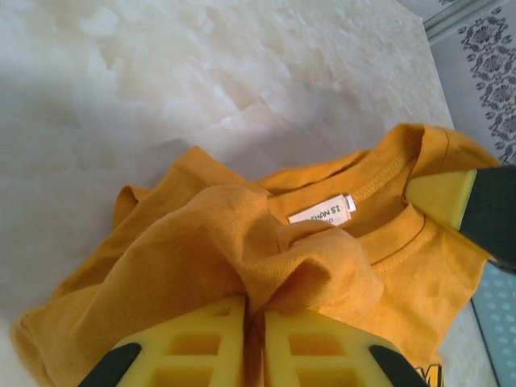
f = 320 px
If you had to move the collar at [387, 172] by hand to line it up with the gripper, which sideways direction in the image would you move it? Return JSON.
Answer:
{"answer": "left"}
with the gripper stationary, does the white tag at [322, 211] need to move left to line up with it? Return JSON.
Answer:
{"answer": true}
Would a 5 in advance along the gripper axis move the fingertips beyond the level of the white tag at [322, 211]? Return JSON.
Answer:
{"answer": true}
